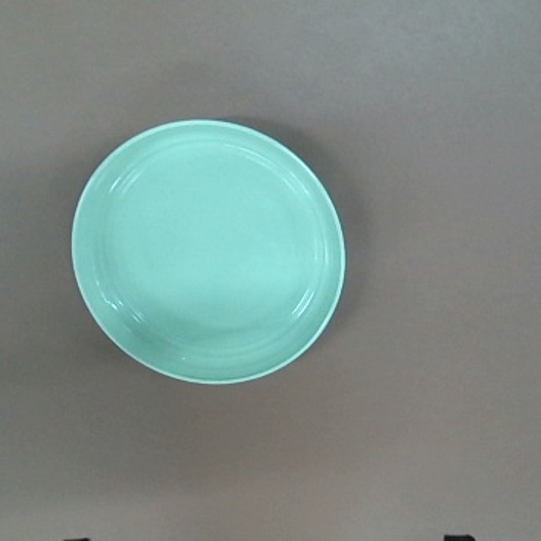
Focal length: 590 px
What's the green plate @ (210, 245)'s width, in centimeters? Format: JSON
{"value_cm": 19.5}
